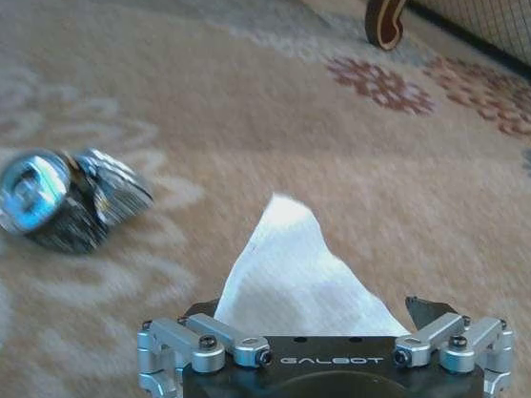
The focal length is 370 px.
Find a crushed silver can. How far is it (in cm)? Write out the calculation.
Location: (62, 200)
Edge pixels: (76, 154), (76, 253)
Size in the image = 253 − 154 = 99 px
Physical size ≈ 6.4 cm
Depth = focal length × physical size / size in the image = 370 × 6.4 / 99 = 23.9 cm
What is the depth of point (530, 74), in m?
1.126
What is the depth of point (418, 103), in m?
0.660
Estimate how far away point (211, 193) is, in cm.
32.3
